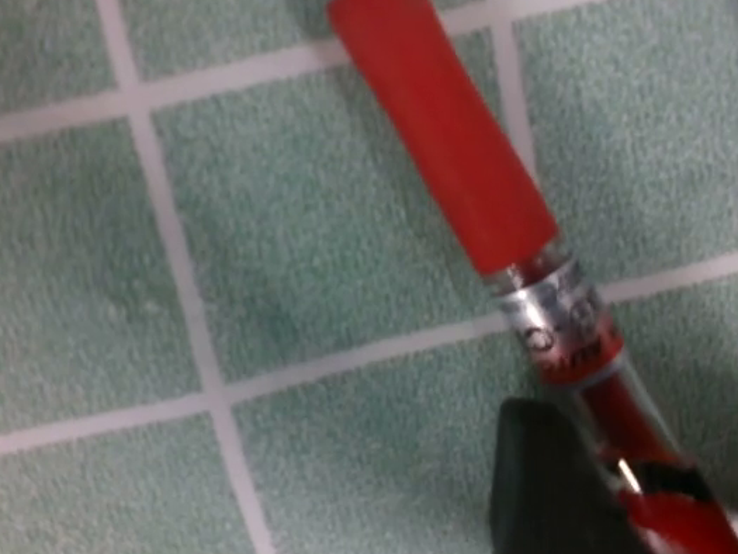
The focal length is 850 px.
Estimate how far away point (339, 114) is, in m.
0.10
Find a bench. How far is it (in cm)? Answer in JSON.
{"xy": [61, 295], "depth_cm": 10.5}
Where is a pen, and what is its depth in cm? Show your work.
Pixel: (454, 153)
Endpoints: (499, 307), (578, 261)
Size in the image = sqrt((578 - 499)**2 + (307 - 261)**2) = 91 px
Real size ~ 1.1 cm
Distance from the camera = focal length * real size / size in the image = 850 * 1.1 / 91 = 10.3 cm
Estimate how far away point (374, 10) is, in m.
0.10
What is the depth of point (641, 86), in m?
0.10
